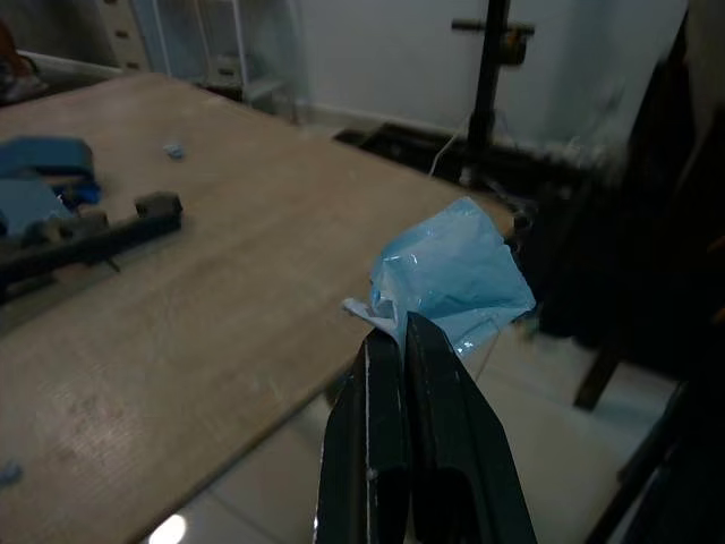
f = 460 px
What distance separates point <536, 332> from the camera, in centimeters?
121.8 cm.
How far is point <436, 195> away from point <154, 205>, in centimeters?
22.0 cm.
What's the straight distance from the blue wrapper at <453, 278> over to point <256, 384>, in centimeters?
15.3 cm.
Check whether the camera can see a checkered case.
No.
